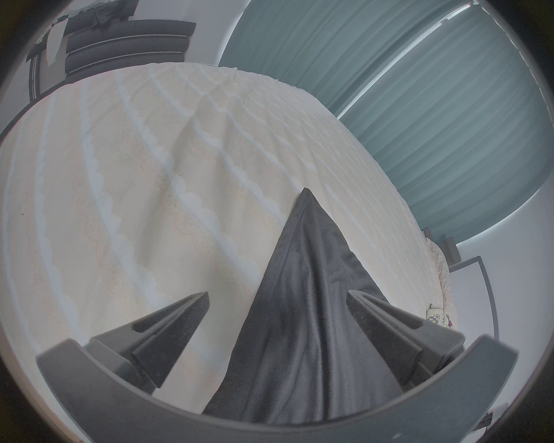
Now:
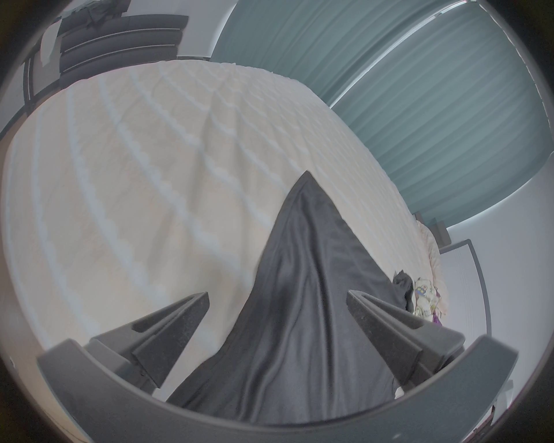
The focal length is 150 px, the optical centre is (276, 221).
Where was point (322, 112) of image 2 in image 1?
[330, 123]
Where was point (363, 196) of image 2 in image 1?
[376, 219]
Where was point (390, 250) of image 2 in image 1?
[404, 280]
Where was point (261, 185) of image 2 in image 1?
[249, 217]
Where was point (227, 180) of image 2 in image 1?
[200, 212]
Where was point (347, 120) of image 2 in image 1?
[355, 132]
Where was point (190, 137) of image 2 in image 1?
[160, 151]
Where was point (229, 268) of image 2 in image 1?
[195, 342]
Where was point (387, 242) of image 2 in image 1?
[401, 271]
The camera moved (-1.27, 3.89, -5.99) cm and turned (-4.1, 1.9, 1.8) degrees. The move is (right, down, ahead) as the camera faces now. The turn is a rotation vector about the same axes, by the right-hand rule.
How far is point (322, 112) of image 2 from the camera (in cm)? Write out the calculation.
Same point in image 1: (330, 123)
Lens distortion: too large to triangulate
Depth by eye ≈ 65.9 cm
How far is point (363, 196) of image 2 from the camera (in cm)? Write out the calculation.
Same point in image 1: (376, 219)
Lens distortion: too large to triangulate
Depth by eye ≈ 43.8 cm
